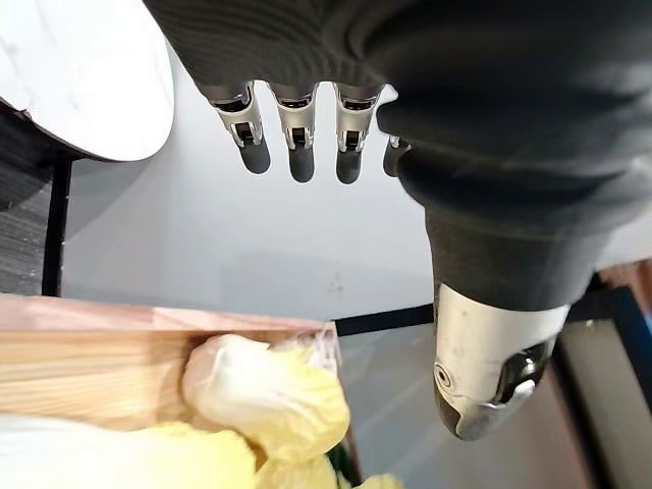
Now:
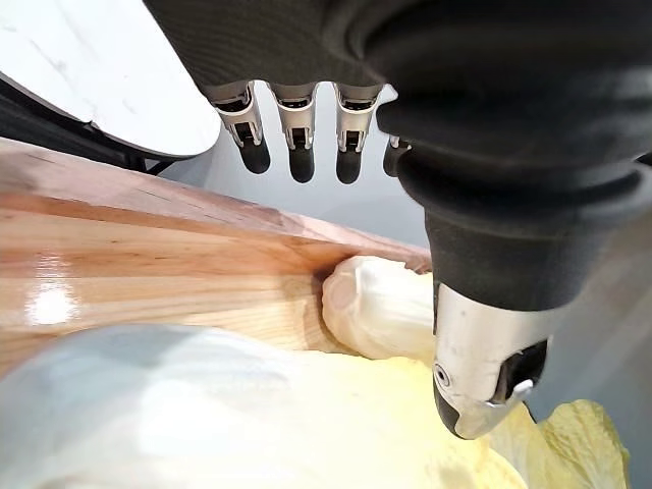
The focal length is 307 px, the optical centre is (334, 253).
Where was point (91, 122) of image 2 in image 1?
[24, 111]
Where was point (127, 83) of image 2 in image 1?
[81, 78]
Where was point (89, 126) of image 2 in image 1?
[20, 114]
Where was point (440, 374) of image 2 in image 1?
on the gripper
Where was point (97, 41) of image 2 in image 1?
[64, 32]
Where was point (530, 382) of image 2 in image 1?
on the gripper
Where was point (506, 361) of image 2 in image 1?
on the gripper
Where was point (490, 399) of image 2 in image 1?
on the gripper
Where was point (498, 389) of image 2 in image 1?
on the gripper
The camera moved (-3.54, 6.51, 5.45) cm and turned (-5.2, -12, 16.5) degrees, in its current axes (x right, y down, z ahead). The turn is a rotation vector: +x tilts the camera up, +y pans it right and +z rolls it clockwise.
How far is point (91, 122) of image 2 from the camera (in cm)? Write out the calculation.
Same point in image 1: (24, 111)
Lens distortion: small
Corrected for the turn = (24, 111) rotated by (5.2, 12, -16.5) degrees = (100, 178)
Disparity in y = 178 - 122 = 56 px
Pixels from centre = 178 - 253 = -75 px
Depth = (focal length * move down - pixels from centre * move ahead) / disparity = (307 * 6.51 - (-75) * 5.45) / 56 = (1998.57 - (-408.75)) / 56 = 2407.32 / 56 = 43.0 cm
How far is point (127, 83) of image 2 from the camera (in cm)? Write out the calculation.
Same point in image 1: (81, 78)
Lens distortion: small
Corrected for the turn = (81, 78) rotated by (5.2, 12, -16.5) degrees = (129, 133)
Disparity in y = 133 - 83 = 50 px
Pixels from centre = 133 - 253 = -120 px
Depth = (focal length * move down - pixels from centre * move ahead) / disparity = (307 * 6.51 - (-120) * 5.45) / 50 = (1998.57 - (-654)) / 50 = 2652.57 / 50 = 53.1 cm
